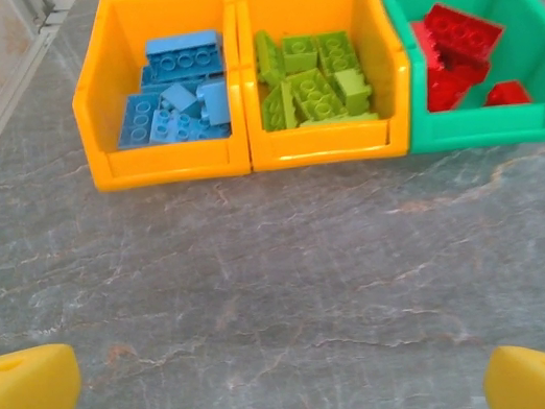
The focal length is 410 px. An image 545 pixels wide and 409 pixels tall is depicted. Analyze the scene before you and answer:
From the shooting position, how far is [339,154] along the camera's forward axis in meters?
0.312

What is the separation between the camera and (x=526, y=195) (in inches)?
12.53

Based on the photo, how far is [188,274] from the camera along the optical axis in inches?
11.81

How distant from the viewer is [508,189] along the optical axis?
1.058 ft

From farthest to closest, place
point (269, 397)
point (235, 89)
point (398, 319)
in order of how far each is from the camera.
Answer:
point (235, 89)
point (398, 319)
point (269, 397)

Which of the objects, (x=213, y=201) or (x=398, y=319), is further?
(x=213, y=201)

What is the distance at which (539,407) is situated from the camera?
0.075 meters

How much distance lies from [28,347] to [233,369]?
0.470 ft

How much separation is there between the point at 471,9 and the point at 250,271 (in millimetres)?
328

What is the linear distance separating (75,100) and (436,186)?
0.925 ft

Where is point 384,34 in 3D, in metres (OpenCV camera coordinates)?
(0.087, -0.131, 0.317)

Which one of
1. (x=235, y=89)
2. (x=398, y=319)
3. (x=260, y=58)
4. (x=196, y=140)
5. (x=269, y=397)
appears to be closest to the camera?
(x=269, y=397)

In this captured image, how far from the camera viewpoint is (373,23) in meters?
0.336

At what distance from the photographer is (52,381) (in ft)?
0.275

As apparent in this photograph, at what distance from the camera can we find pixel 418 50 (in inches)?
11.76

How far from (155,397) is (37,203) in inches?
7.74

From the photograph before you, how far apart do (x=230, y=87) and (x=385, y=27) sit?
5.22 inches

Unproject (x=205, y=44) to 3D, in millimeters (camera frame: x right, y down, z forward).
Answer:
(-58, -138, 356)

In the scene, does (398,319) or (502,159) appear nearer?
(398,319)

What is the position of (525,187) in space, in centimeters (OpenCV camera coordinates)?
(20.1, -1.4, 32.2)

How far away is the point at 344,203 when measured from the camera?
325 mm

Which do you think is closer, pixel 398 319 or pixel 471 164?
pixel 398 319

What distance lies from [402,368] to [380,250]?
3.28 inches
